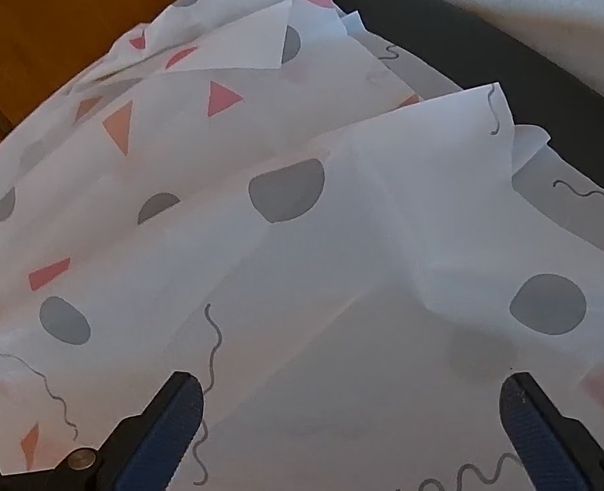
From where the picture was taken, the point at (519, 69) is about 23.7 cm away.
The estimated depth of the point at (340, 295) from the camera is 17.4 cm.
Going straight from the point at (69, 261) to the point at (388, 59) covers 25.1 cm.
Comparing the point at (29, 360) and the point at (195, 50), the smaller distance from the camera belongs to the point at (29, 360).
